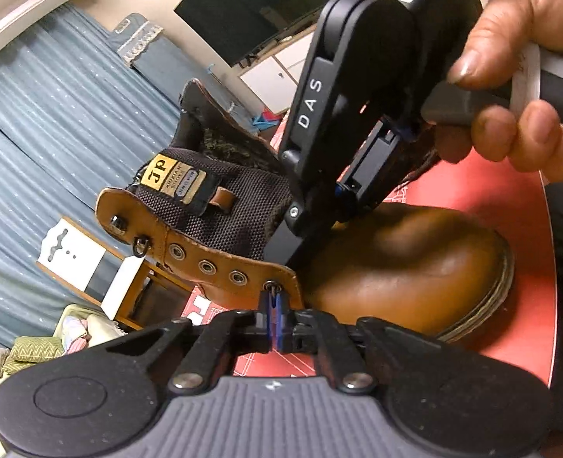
How far is point column 309, row 265 from point column 119, row 184 in meters? Digits only.
Answer: 2.398
From the camera's viewpoint, is point column 439, row 174 closer in than point column 390, row 63? Write 1 for yes and 0 for no.
Answer: 0
Which has the larger distance to the camera, point column 406, row 74 or point column 119, row 184?
Answer: point column 119, row 184
